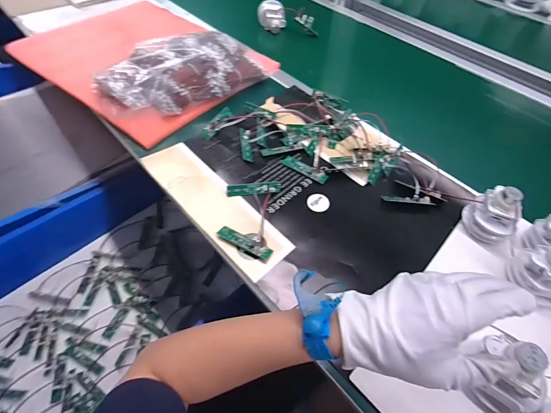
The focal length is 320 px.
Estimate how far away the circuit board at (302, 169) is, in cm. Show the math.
Edges: (283, 159), (326, 180)
True size ~ 8.3 cm
Size in the image = sqrt((326 - 283)**2 + (180 - 159)**2) = 48 px
Depth = focal length * true size / size in the image = 320 * 8.3 / 48 = 55.3 cm
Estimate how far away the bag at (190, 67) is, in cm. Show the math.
Edges: (105, 97), (246, 47)
True size ~ 29.9 cm
Size in the image = sqrt((246 - 105)**2 + (97 - 47)**2) = 150 px
Depth = focal length * true size / size in the image = 320 * 29.9 / 150 = 63.8 cm
